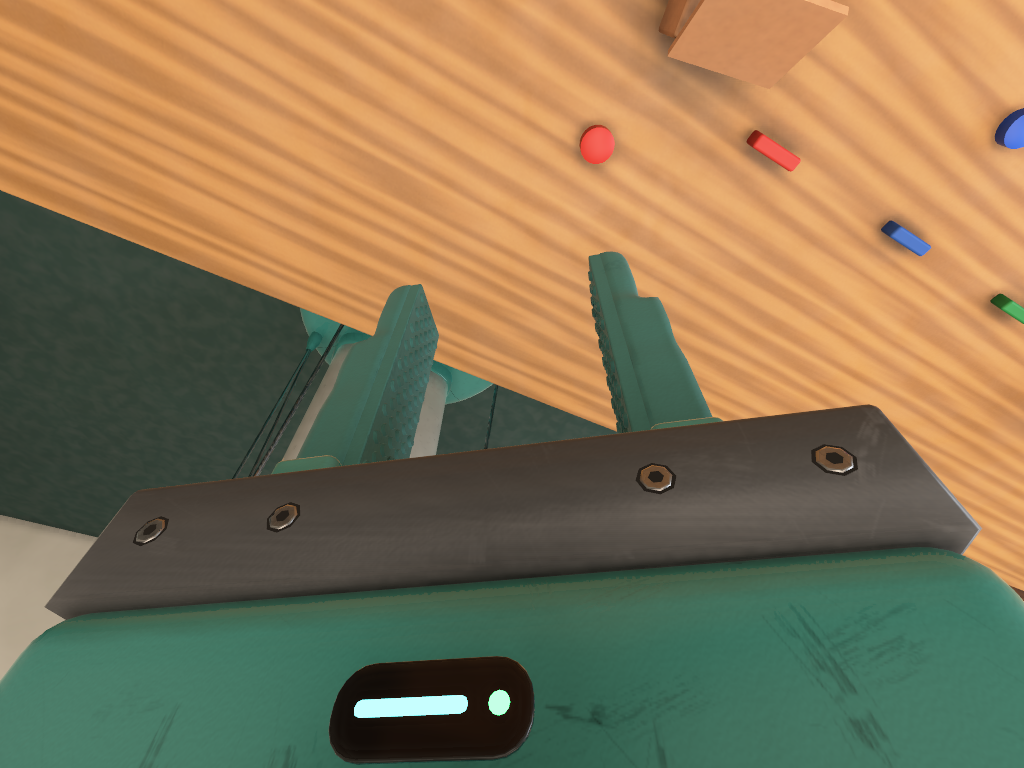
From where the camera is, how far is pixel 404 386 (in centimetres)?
12.1

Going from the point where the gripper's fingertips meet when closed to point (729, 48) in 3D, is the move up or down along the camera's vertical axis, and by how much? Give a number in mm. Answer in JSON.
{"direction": "up", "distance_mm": 140}

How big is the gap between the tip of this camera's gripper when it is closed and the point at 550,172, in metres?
0.216

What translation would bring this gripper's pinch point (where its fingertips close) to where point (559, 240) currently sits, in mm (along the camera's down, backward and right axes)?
(-81, -210, 37)

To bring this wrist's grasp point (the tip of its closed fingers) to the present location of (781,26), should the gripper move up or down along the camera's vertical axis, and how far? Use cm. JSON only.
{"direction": "up", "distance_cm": 13.8}

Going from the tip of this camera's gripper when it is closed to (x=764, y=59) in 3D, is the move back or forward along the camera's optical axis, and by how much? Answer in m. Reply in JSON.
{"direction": "forward", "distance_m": 0.090}

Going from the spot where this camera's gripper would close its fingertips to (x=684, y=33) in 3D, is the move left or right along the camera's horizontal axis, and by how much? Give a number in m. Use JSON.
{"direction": "right", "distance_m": 0.086}

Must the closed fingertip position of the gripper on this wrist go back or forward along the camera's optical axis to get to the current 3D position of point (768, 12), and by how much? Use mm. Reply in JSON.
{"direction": "forward", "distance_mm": 65}

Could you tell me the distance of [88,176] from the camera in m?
0.336

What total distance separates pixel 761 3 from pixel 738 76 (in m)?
0.044

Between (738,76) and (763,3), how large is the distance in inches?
1.74

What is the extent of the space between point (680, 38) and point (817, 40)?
0.204 feet

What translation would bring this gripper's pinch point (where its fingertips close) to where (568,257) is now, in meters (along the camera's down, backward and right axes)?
(-0.071, -0.219, 0.045)

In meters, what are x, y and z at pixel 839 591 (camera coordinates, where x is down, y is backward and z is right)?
(0.020, -0.045, 0.031)

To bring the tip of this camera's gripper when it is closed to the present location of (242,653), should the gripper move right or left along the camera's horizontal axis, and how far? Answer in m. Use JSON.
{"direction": "left", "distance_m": 0.028}

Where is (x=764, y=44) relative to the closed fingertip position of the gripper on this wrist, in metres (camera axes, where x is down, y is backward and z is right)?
(-0.138, -0.082, 0.124)

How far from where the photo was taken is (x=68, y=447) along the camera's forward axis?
170.0 cm

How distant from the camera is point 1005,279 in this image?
1.228 feet

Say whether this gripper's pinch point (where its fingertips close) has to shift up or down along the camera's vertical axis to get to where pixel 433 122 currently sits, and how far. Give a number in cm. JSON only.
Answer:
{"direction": "up", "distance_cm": 14.3}

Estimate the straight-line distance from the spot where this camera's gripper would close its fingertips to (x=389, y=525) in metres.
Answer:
0.101
